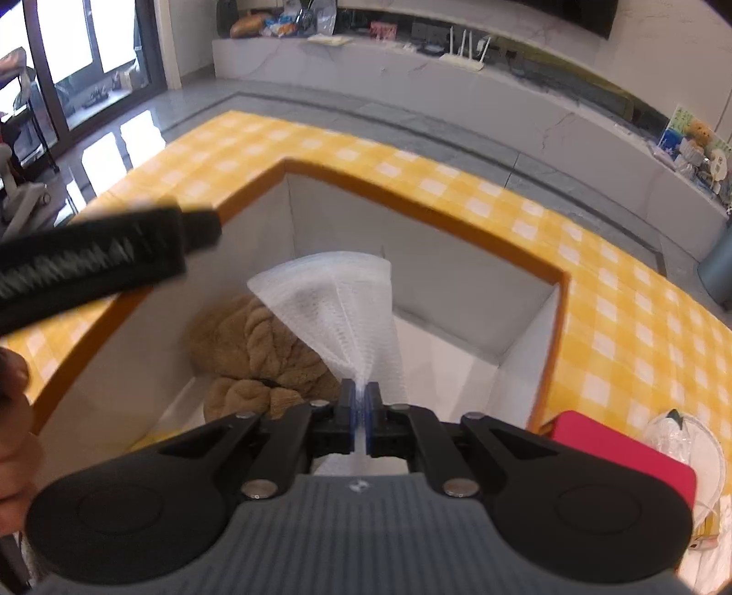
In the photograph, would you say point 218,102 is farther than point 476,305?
Yes

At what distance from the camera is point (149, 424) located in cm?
21.2

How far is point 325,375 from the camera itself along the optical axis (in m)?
0.209

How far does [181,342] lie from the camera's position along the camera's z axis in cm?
21.5

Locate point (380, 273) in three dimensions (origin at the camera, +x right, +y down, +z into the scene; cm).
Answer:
(0.9, -1.7, 16.6)

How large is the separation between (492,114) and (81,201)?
73.28 inches

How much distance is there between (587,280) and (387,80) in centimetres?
150.6

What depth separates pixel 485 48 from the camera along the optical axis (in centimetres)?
118.3

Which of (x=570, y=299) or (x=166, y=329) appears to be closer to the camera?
(x=166, y=329)

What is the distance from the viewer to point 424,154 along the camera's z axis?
1.226 meters

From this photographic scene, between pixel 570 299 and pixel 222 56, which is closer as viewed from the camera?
pixel 570 299

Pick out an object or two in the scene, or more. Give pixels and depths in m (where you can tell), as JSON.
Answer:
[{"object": "brown twisted towel", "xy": [256, 347], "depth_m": 0.202}, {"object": "orange-rimmed box", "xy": [555, 320], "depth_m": 0.164}, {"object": "clear plastic wrapper", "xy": [686, 439]}, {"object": "white tissue", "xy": [338, 301], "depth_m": 0.154}]

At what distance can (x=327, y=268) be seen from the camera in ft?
0.541

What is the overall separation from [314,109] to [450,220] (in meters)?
1.563

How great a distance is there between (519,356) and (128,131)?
7.122 feet

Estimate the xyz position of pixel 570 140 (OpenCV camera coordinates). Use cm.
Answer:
(89.7, -72.3, 114.0)

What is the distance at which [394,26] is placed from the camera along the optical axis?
1340mm

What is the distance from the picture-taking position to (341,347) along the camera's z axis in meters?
0.144
